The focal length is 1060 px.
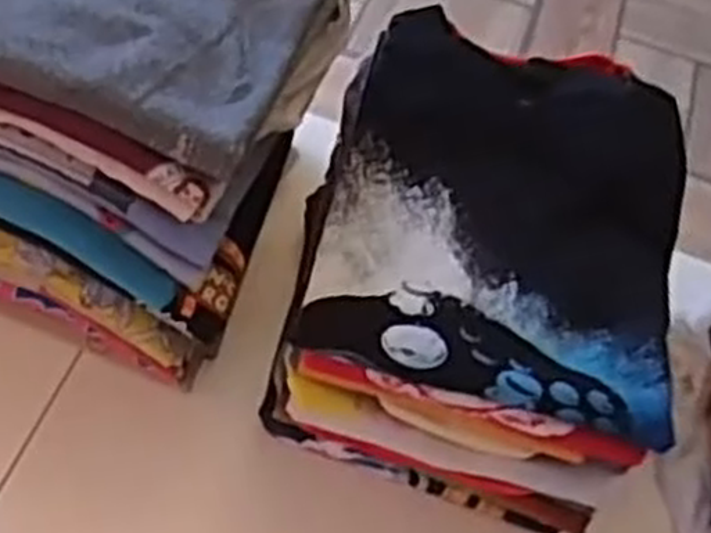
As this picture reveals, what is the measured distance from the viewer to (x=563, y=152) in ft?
1.936

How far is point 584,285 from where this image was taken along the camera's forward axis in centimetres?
57.6

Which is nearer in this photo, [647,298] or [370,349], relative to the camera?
[370,349]

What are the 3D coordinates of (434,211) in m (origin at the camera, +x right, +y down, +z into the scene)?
(0.039, -0.030, 0.573)

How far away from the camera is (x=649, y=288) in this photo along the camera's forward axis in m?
0.590

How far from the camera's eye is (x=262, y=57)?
53.1 cm

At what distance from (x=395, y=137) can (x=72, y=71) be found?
195mm

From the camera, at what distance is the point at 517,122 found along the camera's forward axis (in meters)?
0.595

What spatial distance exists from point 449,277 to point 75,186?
19.3 cm

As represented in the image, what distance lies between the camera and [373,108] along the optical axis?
608 millimetres

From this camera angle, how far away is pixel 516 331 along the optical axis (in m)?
0.543

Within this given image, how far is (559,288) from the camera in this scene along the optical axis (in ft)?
1.889

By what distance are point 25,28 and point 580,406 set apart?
0.315 meters

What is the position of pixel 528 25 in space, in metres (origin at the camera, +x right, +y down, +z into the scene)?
(0.319, -0.461, 2.106)

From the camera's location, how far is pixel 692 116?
2087mm

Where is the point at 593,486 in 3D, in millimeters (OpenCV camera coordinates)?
(114, 109, 587)

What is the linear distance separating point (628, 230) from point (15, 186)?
31.8 cm

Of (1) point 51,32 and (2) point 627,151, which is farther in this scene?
(2) point 627,151

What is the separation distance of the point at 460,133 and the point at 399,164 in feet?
0.119

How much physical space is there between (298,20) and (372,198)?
0.102 meters
